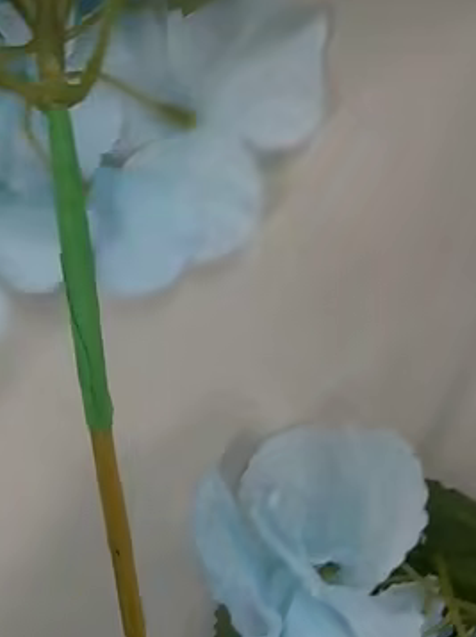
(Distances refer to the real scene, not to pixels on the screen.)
From point x=362, y=81 to point x=84, y=118 it is 65 millimeters.
From point x=430, y=352 to point x=207, y=461 it is 68 millimeters.
From point x=446, y=82 to point x=284, y=99 it is 39 millimeters.
